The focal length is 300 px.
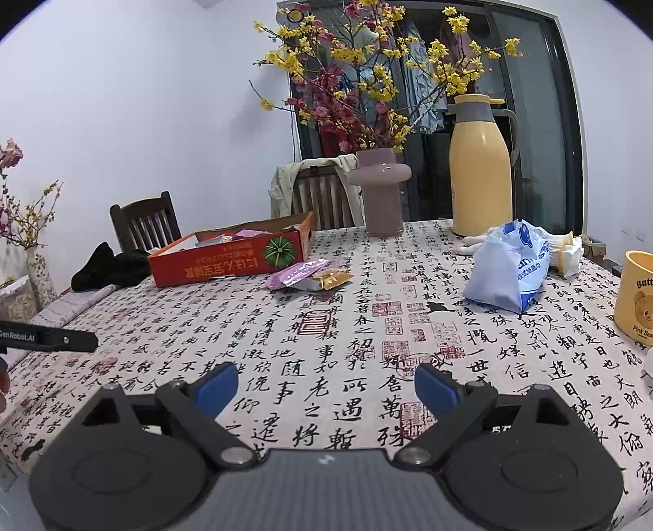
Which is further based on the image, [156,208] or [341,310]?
[156,208]

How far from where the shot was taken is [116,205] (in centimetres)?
96.6

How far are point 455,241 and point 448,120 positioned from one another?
2.722 metres

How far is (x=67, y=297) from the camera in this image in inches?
22.81

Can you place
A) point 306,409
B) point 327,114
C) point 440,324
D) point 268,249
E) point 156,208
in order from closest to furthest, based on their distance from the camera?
point 306,409, point 440,324, point 268,249, point 327,114, point 156,208

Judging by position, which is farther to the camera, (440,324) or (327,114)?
(327,114)

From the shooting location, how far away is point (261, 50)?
1601 mm

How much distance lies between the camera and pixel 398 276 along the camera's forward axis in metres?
0.436

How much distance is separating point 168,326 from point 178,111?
1.619 m

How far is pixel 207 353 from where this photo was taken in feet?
1.016

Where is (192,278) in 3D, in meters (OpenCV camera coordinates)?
(-0.261, -0.032, 0.548)

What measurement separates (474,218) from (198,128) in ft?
5.797

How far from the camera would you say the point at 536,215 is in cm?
197.7

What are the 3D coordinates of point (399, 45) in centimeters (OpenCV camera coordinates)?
(15.2, -52.8, 46.7)

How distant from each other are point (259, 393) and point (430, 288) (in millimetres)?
256

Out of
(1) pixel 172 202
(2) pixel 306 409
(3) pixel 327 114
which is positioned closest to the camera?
(2) pixel 306 409

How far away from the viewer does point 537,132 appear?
1694 mm

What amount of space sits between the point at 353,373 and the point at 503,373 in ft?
0.417

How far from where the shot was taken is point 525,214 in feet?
6.487

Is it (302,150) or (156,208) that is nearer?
(156,208)

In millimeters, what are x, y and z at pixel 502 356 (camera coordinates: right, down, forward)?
(154, 54, 232)

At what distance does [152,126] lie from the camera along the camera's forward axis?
1.173 metres

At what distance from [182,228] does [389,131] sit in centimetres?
126.9
